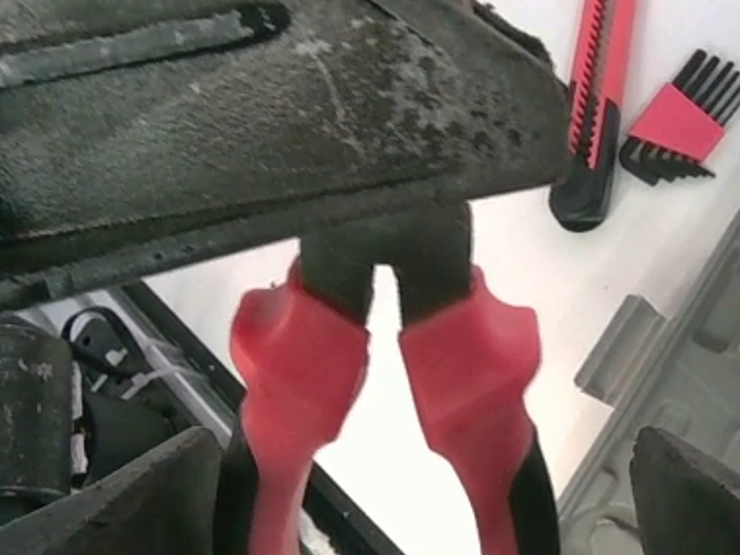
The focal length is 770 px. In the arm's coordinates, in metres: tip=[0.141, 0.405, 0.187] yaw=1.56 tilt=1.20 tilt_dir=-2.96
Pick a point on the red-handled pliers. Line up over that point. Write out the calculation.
Red-handled pliers: pixel (299, 331)
Where the gripper would land: (424, 441)
Offset right in the image ≈ 0.003 m
Offset up in the image ≈ 0.009 m
Image right, in the arm's axes = (cos(yaw), sin(yaw)) = (cos(1.56), sin(1.56)) = (0.011, 1.000)
Image up, in the arm's axes = (-sin(yaw), cos(yaw)) = (-1.000, 0.011)
Move = offset right · image right + offset up · image up = 0.003 · (0.011, 1.000) + 0.009 · (-1.000, 0.011) = (-0.009, 0.003) m
Goal = tip + move = (0.141, 0.405) + (-0.009, 0.003) = (0.132, 0.408) m
Length of the move = √((-0.009)² + 0.003²) = 0.009 m
Lined up already (within 0.02 m)? 0.009 < 0.02, so yes
